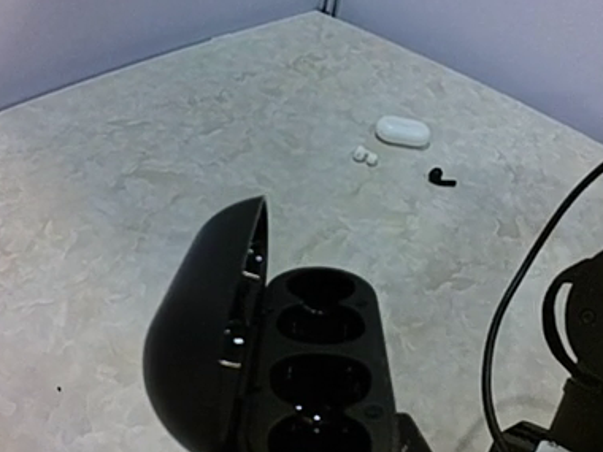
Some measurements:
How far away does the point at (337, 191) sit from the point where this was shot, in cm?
54.2 cm.

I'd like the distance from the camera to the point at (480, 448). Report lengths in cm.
34.7 cm.

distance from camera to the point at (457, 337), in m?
It's about 0.423 m away.

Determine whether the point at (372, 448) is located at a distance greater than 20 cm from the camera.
Nope.

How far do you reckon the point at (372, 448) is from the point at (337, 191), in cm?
The distance is about 47.3 cm.

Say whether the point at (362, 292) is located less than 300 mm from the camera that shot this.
Yep.

